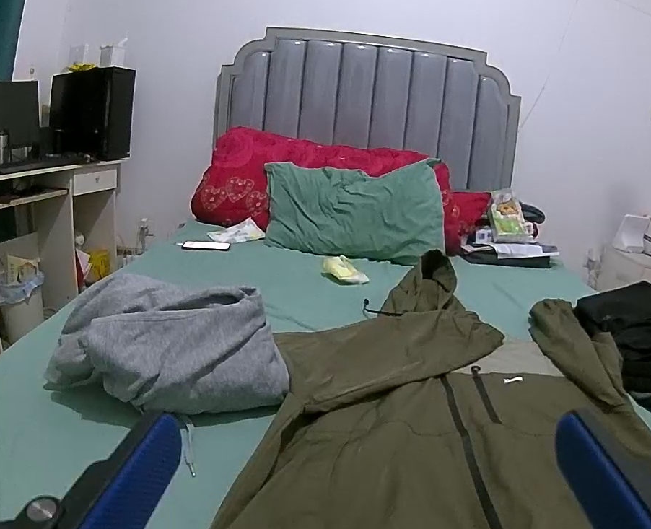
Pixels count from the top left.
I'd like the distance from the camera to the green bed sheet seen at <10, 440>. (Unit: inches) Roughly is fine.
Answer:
Approximately 18 inches.
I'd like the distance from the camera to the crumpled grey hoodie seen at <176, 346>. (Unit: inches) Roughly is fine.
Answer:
Approximately 22 inches.
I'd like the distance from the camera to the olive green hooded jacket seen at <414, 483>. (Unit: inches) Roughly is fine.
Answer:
Approximately 18 inches.
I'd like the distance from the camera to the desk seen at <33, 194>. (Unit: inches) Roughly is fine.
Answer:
Approximately 59 inches.
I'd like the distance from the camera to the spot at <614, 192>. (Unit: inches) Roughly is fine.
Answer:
Approximately 83 inches.
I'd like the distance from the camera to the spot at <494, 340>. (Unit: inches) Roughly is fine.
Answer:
Approximately 34 inches.
